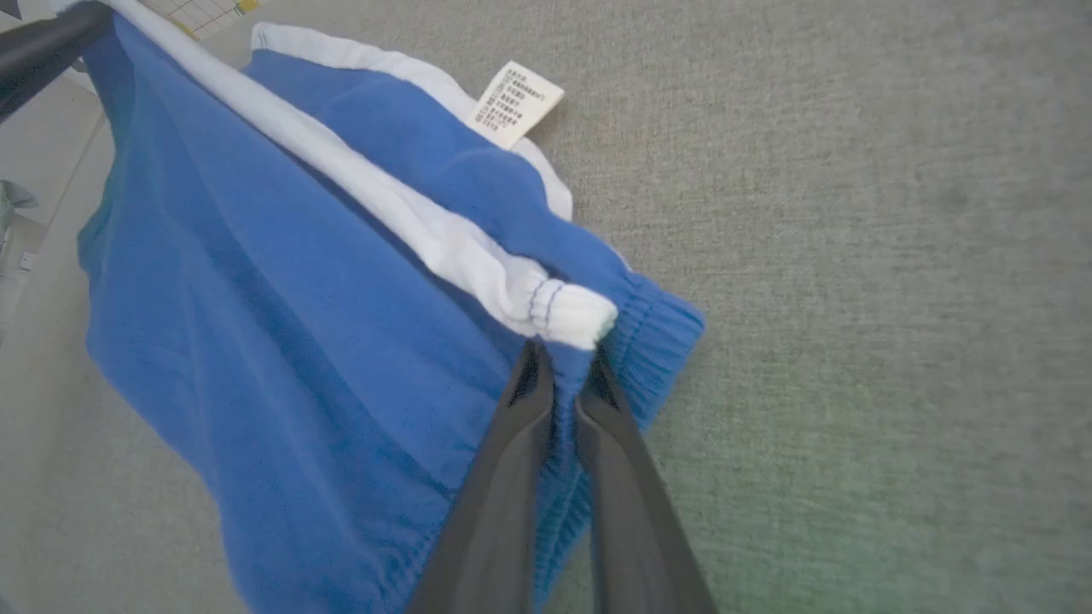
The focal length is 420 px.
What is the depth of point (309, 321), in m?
0.132
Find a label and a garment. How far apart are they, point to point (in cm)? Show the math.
Label: pixel (514, 102), depth ≈ 13.5 cm
Garment: pixel (256, 298), depth ≈ 14.7 cm
Difference in the image plane ≈ 11.2 cm
Depth difference = 14.7 - 13.5 = 1.2 cm
Straight-line distance = √(difference in the image plane² + depth difference²) = √(11.2² + 1.2²) = 11.3 cm
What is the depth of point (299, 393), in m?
0.133
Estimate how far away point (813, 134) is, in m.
0.106
